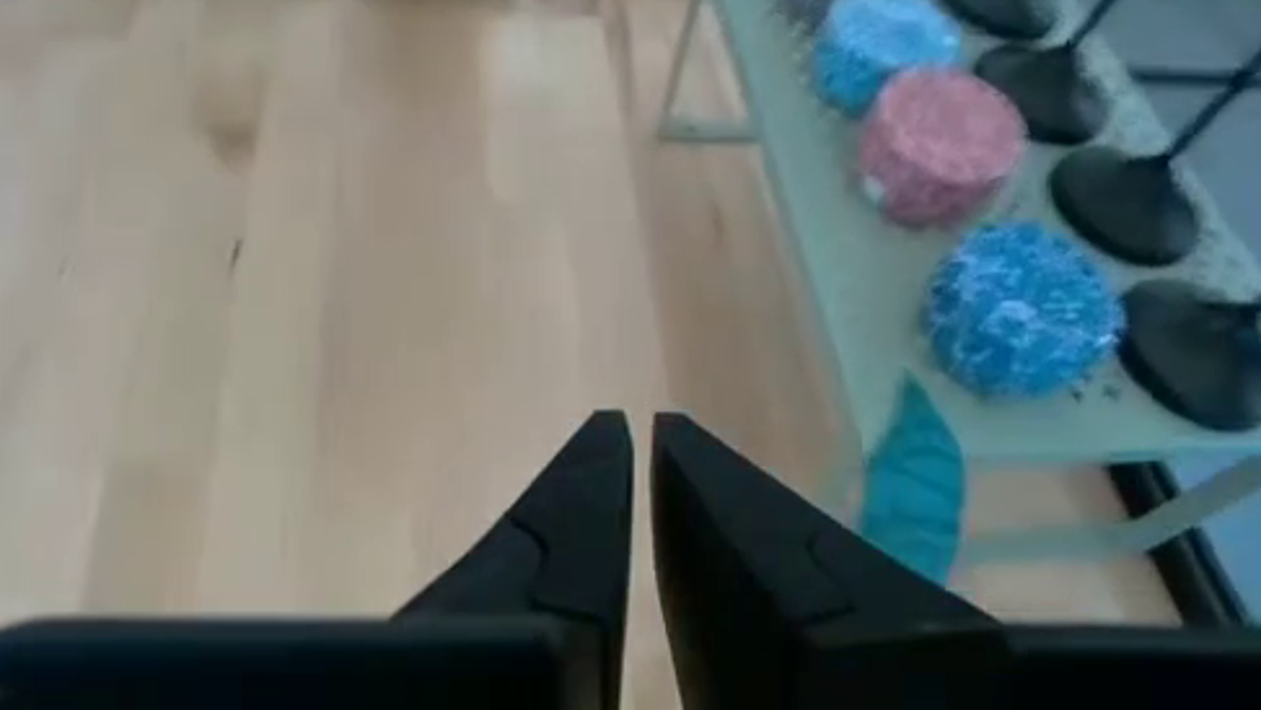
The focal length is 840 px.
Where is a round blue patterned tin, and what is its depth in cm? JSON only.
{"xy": [1024, 314], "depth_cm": 28.6}
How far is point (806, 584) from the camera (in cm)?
6.3
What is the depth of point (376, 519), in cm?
39.4
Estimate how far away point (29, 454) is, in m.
0.388
